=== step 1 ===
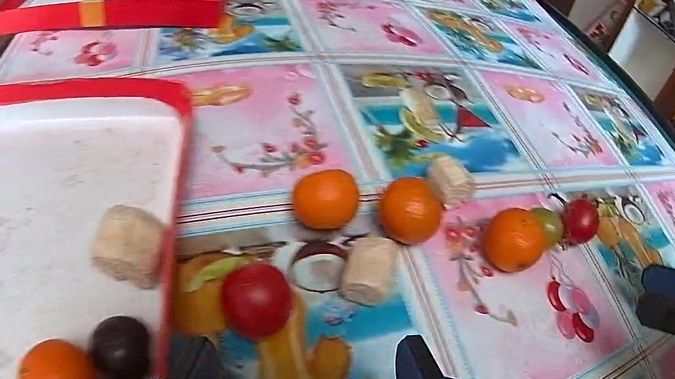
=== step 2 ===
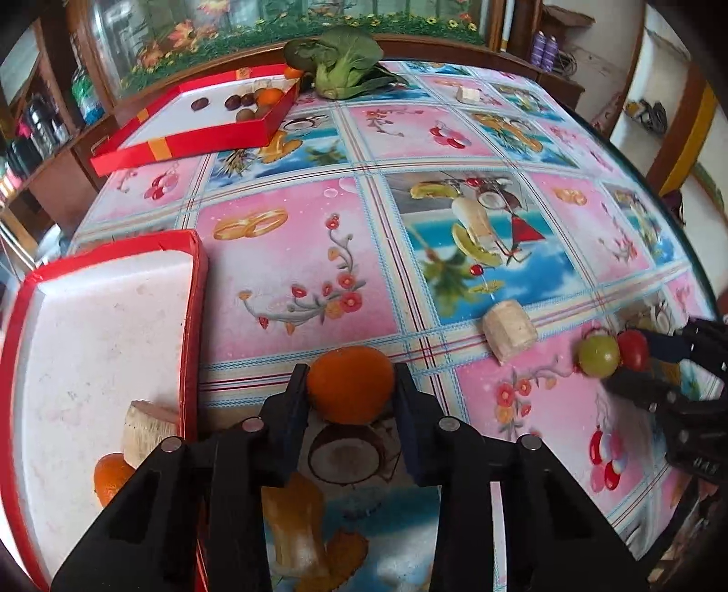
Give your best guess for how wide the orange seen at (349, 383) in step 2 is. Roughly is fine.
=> Roughly 33 mm.
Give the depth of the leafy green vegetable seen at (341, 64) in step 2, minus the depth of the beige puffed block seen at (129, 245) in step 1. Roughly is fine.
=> 92 mm.
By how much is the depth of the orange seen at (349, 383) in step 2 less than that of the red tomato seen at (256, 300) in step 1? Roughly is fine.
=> 60 mm.
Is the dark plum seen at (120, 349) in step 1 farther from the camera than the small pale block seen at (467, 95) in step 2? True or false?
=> False.
